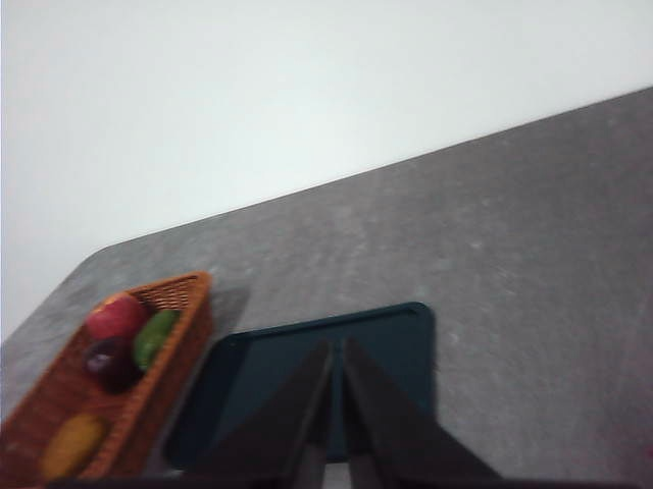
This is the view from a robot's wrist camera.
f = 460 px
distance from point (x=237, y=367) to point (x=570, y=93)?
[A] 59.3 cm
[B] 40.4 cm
[A] 59.3 cm
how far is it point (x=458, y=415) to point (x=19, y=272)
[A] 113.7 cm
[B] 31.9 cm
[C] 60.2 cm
[A] 113.7 cm
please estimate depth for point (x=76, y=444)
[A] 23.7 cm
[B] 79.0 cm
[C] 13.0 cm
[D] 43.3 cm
[D] 43.3 cm
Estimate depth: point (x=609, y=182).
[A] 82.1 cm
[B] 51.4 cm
[B] 51.4 cm
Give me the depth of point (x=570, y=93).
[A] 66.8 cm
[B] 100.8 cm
[A] 66.8 cm
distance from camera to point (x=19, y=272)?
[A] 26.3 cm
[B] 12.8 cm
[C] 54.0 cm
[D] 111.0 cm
[D] 111.0 cm
